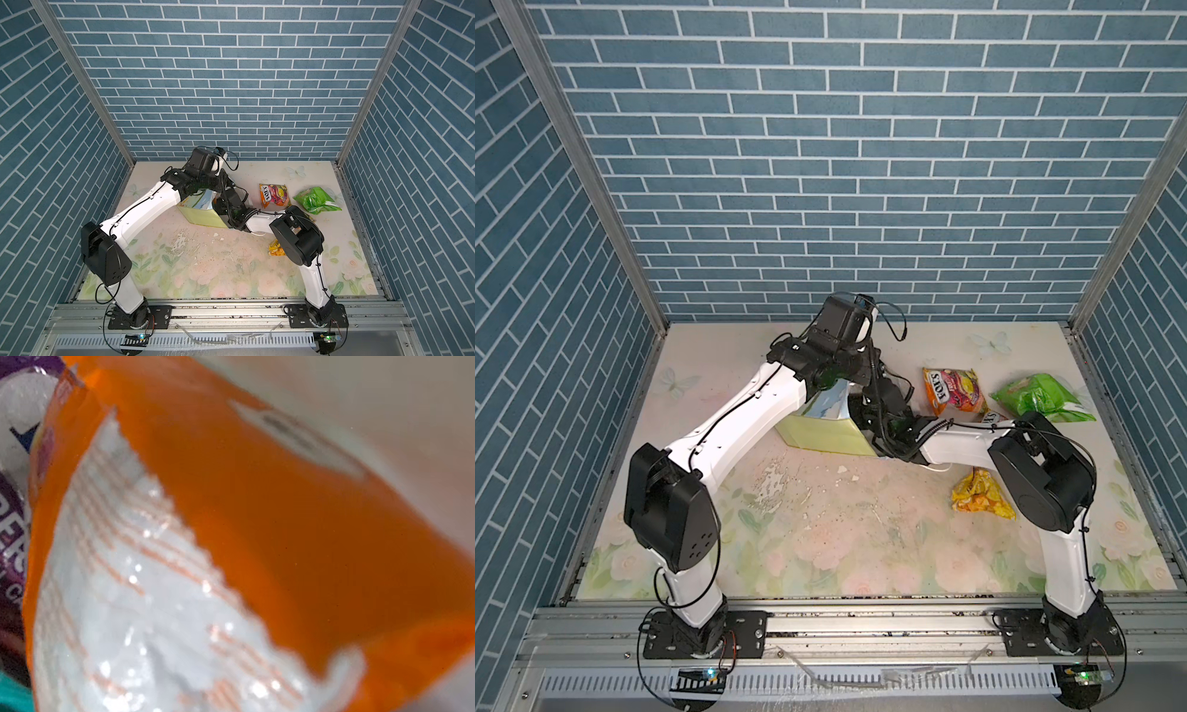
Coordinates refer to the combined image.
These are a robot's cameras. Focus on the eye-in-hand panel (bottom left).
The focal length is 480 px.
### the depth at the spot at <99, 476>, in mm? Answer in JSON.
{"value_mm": 83}

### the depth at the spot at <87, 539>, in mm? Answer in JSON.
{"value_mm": 81}

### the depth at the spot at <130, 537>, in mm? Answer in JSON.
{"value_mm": 77}

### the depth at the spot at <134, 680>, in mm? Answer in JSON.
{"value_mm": 74}

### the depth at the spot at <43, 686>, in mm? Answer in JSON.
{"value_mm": 81}

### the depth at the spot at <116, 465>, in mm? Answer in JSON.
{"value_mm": 82}

